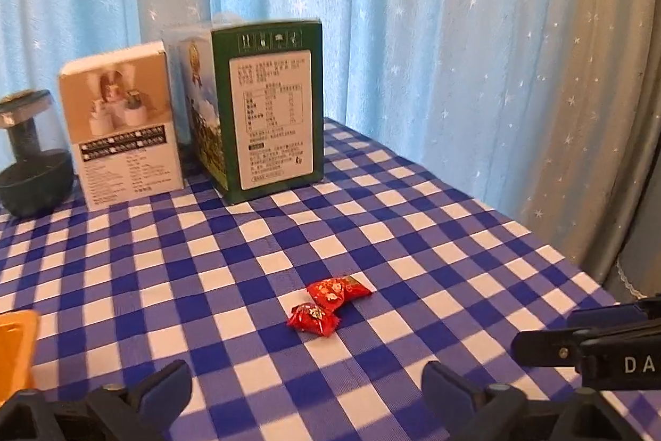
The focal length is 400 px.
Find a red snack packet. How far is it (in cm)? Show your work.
Location: (310, 317)
Edge pixels: (291, 312), (338, 324)
Apparent span = √((338 − 291)² + (324 − 312)²) = 49 px
Physical span ≈ 3.7 cm
Depth = focal length × physical span ÷ apparent span = 400 × 3.7 ÷ 49 = 30.2 cm
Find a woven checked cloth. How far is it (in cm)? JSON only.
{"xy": [135, 286], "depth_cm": 34.0}
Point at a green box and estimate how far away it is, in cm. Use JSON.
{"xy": [251, 79], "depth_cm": 37.4}
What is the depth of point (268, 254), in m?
0.375
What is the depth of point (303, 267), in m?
0.361
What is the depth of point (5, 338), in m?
0.217
